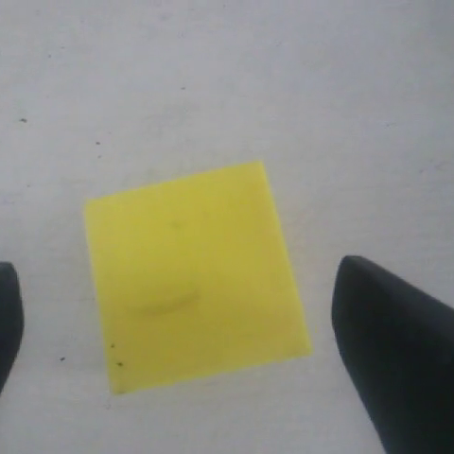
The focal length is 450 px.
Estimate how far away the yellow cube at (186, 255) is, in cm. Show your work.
Real size ≈ 6.2 cm
Endpoints: (171, 181), (211, 372)
Size in pixels = sqrt((211 - 171)^2 + (372 - 181)^2) = 195 px
Distance = focal length * real size / size in pixels = 450 * 6.2 / 195 = 14.3 cm
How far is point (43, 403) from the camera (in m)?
0.19
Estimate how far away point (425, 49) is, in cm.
21.8
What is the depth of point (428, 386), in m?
0.08
